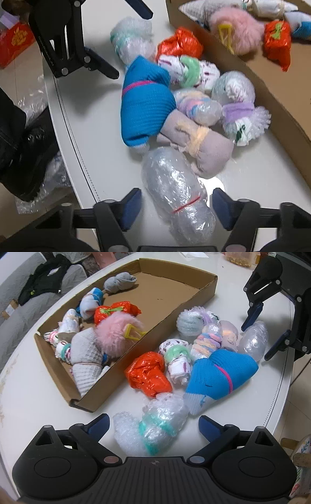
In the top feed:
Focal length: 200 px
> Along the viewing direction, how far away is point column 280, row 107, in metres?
Somewhere near 0.124 m.
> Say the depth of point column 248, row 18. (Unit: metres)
Around 0.168 m.
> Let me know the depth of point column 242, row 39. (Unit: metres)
Roughly 0.165 m.
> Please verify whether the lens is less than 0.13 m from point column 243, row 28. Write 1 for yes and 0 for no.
0
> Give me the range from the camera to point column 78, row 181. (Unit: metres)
That's 0.166 m.
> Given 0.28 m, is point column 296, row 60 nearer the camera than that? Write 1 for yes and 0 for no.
1
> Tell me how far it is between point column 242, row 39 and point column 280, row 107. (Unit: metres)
Close to 0.081 m.
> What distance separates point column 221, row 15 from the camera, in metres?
It's about 0.169 m away.
